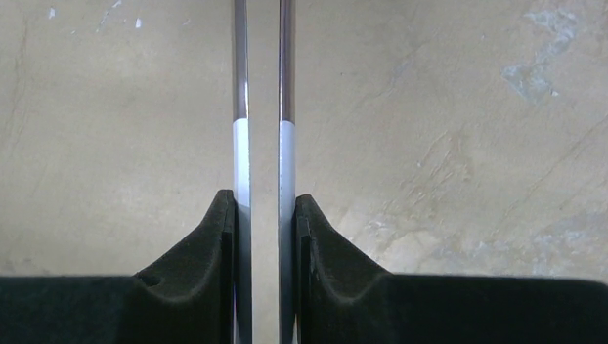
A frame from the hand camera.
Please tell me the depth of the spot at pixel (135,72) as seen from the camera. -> Estimated at 11.9 in.
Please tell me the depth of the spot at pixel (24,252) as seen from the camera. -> Estimated at 13.2 in.
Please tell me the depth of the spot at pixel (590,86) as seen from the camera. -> Estimated at 10.8 in.
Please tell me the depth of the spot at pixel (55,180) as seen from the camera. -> Estimated at 12.7 in.
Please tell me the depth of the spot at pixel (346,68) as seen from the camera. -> Estimated at 11.3 in.
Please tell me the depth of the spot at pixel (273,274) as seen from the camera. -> Estimated at 12.5 in.
